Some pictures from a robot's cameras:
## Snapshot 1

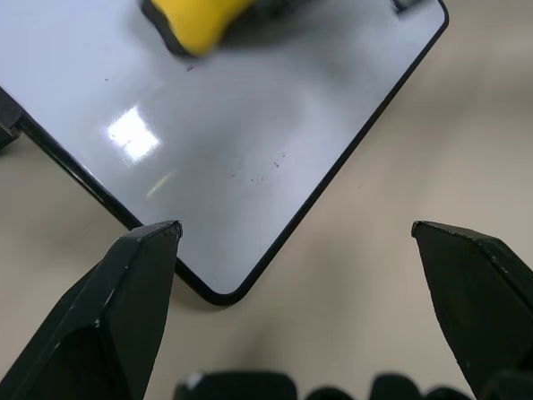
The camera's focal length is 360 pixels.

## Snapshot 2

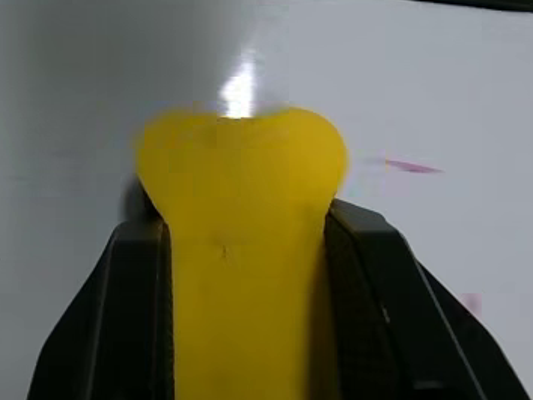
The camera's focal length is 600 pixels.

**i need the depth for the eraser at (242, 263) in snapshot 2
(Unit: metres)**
0.092

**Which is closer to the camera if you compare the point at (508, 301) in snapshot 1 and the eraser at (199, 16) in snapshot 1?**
point at (508, 301) in snapshot 1

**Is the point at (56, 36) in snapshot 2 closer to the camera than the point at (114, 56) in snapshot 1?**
Yes.

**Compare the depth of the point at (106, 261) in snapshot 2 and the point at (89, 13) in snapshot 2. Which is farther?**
point at (89, 13) in snapshot 2

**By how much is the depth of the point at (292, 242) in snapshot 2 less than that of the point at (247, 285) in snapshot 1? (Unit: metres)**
0.060

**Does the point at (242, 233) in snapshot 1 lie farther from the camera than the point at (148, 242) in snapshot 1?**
Yes.

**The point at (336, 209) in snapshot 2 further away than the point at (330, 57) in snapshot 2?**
No.

